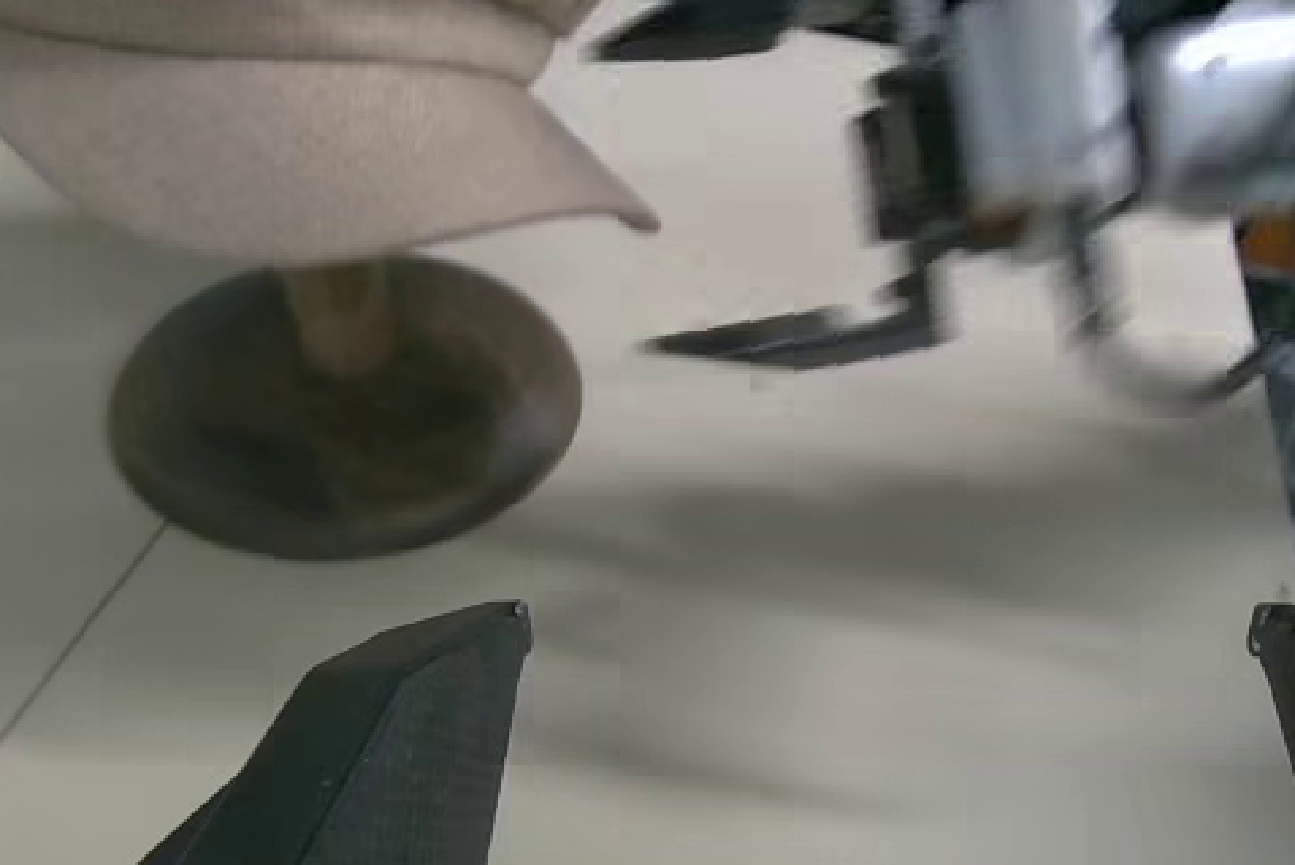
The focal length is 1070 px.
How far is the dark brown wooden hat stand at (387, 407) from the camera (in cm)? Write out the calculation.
Real span ≈ 15.5 cm
Opposite edges: (106, 434), (581, 389)
Span in the image = √((581 - 106)² + (434 - 389)²) = 477 px
Distance = focal length · real span / span in the image = 1070 · 15.5 / 477 = 34.8 cm
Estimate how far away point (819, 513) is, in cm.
37.1
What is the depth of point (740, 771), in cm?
30.2
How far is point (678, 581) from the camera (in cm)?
34.5
